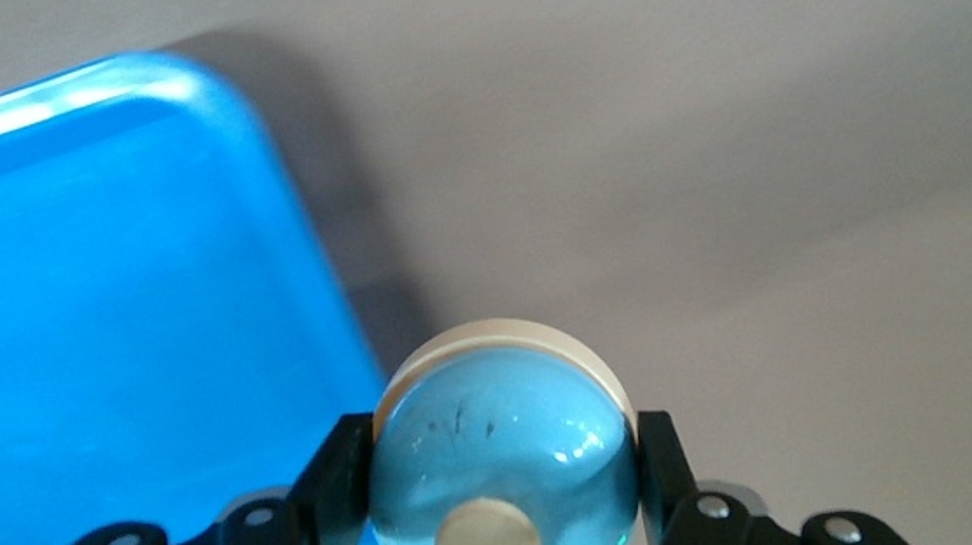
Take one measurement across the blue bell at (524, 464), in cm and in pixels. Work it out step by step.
Real size: about 5.5 cm
Edge pixels: (371, 464), (637, 464)
Size in the image = 637 - 371 = 266 px
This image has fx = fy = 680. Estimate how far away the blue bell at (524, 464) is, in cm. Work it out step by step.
Distance from the camera = focal length * real size / size in the image = 680 * 5.5 / 266 = 14.1 cm
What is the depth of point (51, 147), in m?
0.235
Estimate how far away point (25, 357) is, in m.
0.266
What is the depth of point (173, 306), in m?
0.262
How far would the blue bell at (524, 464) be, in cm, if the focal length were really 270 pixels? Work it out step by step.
Distance from the camera = focal length * real size / size in the image = 270 * 5.5 / 266 = 5.6 cm
